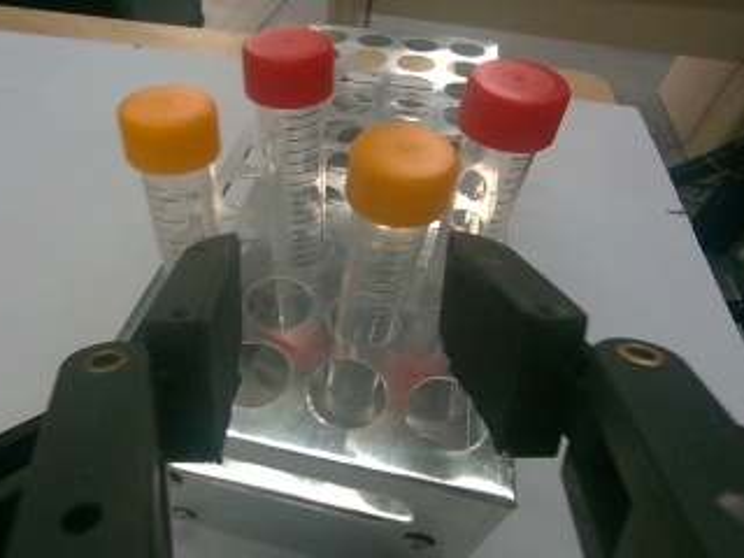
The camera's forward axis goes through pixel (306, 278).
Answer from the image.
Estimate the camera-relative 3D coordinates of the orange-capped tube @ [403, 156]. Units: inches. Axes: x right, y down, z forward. [0.7, -0.9, 3.7]
